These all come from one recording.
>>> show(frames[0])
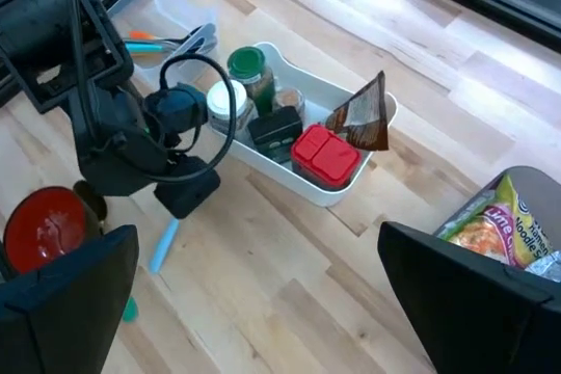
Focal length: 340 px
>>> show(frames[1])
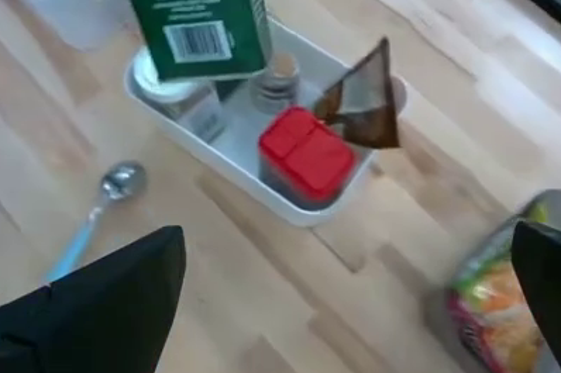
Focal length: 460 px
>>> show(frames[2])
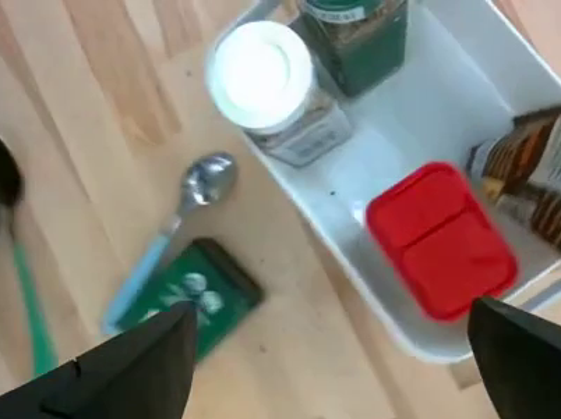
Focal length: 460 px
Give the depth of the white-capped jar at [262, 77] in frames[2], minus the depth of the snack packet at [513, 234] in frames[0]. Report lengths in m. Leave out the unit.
-0.112
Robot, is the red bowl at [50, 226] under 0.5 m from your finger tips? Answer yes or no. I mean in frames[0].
yes
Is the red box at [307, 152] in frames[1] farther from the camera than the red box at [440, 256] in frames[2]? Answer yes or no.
yes
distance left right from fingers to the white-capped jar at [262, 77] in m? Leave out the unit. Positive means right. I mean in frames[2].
-0.026
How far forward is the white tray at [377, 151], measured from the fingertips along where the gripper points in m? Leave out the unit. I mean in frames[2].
0.192
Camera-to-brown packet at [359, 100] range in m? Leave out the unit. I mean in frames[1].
0.363
